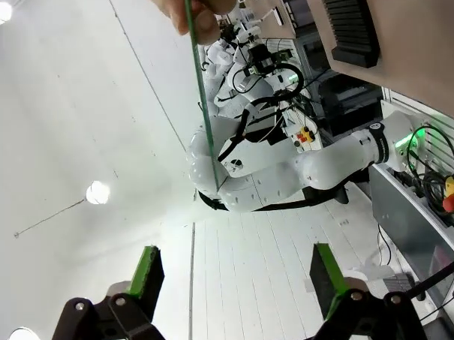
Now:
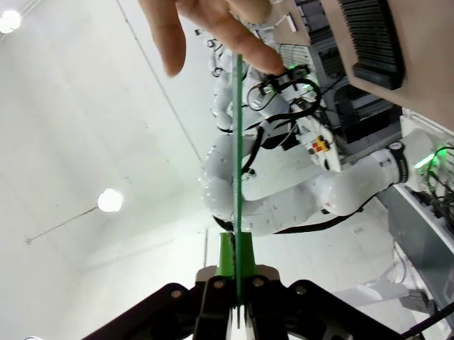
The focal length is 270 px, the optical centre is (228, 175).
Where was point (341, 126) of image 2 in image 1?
[326, 117]
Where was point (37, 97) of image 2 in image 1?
[26, 91]
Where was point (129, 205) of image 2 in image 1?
[116, 198]
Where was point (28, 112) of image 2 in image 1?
[17, 106]
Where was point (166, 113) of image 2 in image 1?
[154, 107]
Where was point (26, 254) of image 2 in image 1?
[15, 248]
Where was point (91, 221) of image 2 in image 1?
[79, 214]
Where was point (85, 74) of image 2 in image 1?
[74, 68]
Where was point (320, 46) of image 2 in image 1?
[304, 39]
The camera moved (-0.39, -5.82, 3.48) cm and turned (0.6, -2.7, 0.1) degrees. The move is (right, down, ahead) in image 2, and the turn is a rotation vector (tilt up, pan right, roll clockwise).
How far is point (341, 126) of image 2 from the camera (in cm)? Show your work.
Match in image 1: (326, 117)
Lens distortion: too large to triangulate
Estimated depth ≈ 178.5 cm
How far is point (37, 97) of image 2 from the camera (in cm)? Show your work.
Match in image 1: (26, 91)
Lens distortion: too large to triangulate
Estimated depth ≈ 436.0 cm
